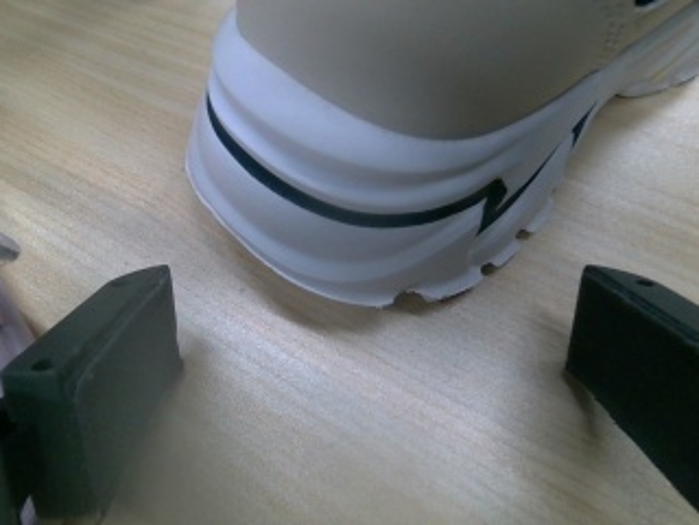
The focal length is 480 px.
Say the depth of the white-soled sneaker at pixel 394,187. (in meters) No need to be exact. 0.08 m
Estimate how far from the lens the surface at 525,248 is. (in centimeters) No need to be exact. 11 cm
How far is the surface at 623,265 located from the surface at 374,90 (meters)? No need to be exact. 0.08 m
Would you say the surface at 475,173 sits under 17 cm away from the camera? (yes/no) Yes
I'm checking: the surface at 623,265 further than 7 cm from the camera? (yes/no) Yes
